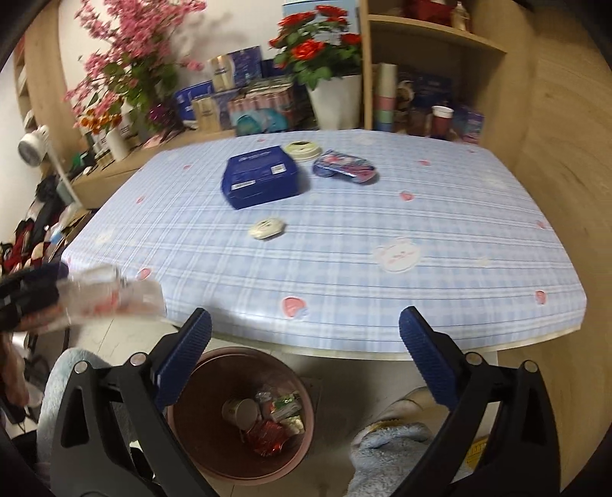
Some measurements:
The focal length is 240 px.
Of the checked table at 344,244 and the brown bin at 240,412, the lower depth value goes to the checked table.
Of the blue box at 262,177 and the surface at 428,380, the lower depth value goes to the surface at 428,380.
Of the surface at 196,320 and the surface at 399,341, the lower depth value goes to the surface at 196,320.
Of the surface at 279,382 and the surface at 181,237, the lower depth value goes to the surface at 181,237.
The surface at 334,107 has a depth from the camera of 24 inches.
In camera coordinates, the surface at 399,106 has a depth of 27 inches.
